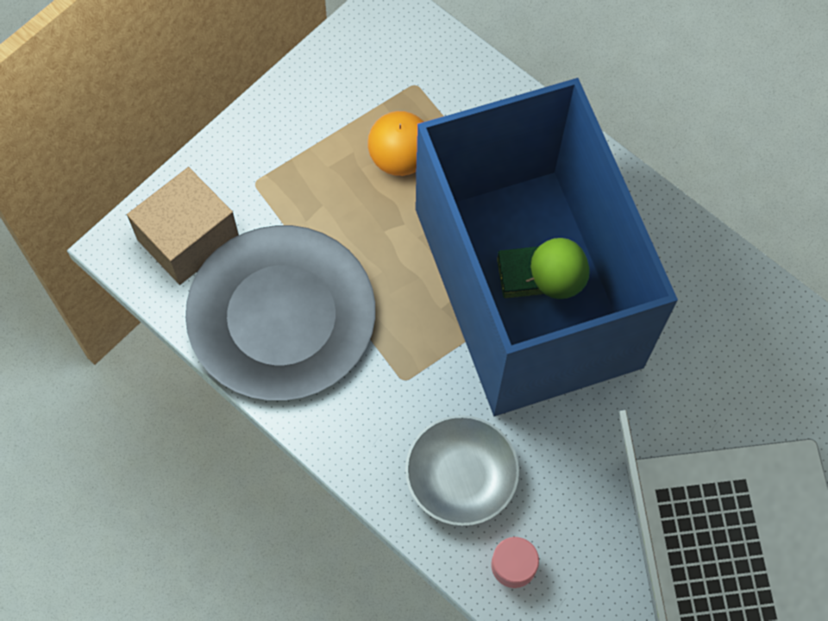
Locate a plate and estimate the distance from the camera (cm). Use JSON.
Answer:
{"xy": [280, 312], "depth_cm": 168.5}

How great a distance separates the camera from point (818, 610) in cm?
154.3

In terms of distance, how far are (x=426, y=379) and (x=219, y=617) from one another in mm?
779

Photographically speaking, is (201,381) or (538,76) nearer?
(201,381)

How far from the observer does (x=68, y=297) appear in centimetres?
213.6

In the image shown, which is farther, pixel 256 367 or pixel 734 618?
pixel 256 367

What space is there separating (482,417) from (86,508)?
0.935 meters

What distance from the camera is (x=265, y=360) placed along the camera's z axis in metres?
1.661

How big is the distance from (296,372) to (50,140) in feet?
1.591

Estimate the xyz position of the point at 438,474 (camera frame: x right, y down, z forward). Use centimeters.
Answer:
(3.0, 19.8, 160.8)

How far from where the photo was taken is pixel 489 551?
1.577m

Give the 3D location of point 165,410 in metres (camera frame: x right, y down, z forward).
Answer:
(-0.439, 0.177, 2.353)

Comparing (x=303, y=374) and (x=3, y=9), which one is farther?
(x=3, y=9)

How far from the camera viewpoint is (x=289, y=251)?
1712 millimetres

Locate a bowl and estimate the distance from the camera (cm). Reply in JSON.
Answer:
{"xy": [461, 470], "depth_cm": 161.0}

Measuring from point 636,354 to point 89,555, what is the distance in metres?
1.107

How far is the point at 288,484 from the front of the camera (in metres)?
2.304

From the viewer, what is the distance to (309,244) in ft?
5.617

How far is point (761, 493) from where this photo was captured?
5.233ft
